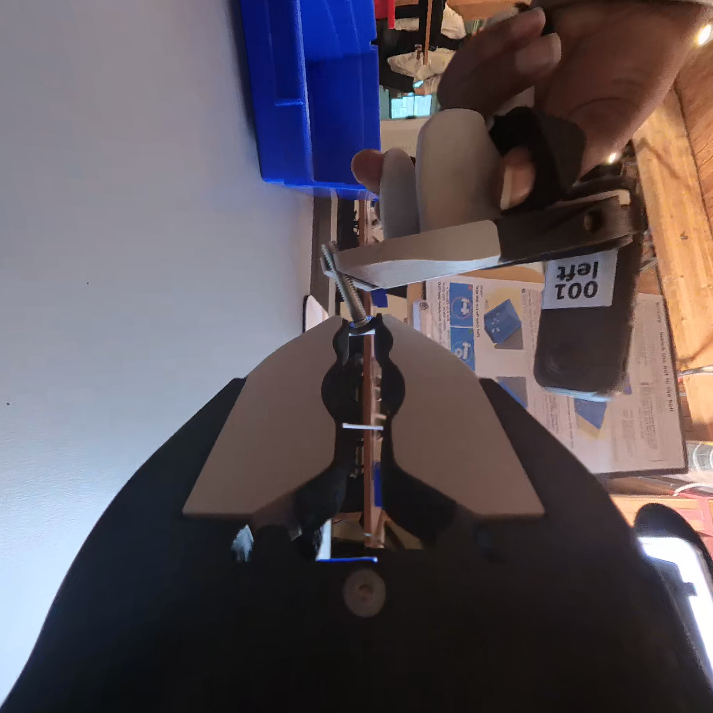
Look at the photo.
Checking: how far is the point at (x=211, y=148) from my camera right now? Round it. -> 24 centimetres
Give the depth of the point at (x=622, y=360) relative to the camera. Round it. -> 18 centimetres
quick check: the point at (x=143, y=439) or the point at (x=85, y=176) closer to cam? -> the point at (x=85, y=176)
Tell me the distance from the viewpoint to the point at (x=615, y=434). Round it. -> 53 centimetres
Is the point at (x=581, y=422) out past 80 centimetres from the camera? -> no
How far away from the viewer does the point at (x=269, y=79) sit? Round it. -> 29 centimetres
